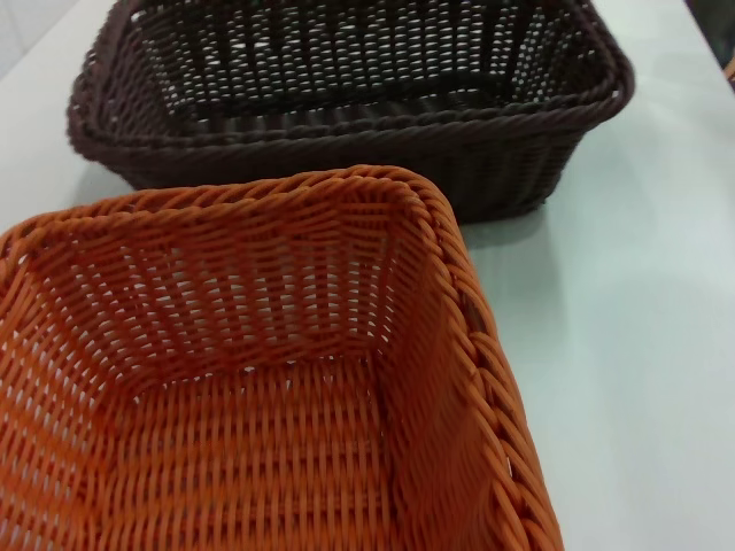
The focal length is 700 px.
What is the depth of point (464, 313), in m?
0.24
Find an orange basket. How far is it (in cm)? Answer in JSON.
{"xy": [261, 364], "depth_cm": 35.4}
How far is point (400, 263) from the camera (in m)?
0.30
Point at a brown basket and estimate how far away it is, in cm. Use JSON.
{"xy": [478, 94], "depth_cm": 50.7}
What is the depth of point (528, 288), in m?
0.39
